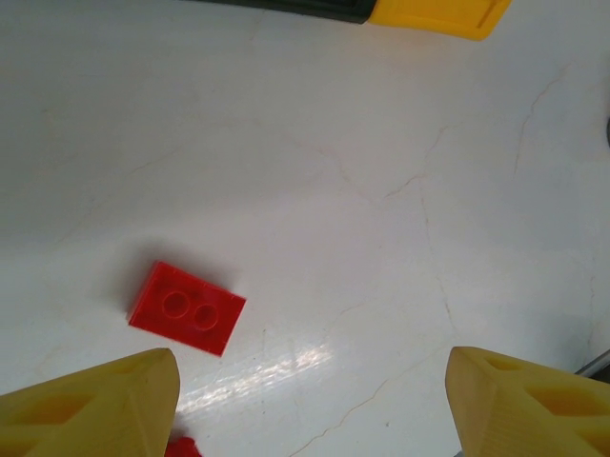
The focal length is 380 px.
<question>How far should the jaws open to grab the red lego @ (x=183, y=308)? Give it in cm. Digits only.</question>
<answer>3.0</answer>
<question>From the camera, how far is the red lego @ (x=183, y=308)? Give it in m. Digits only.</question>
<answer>0.180</answer>
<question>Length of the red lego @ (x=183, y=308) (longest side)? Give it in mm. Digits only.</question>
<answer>48</answer>
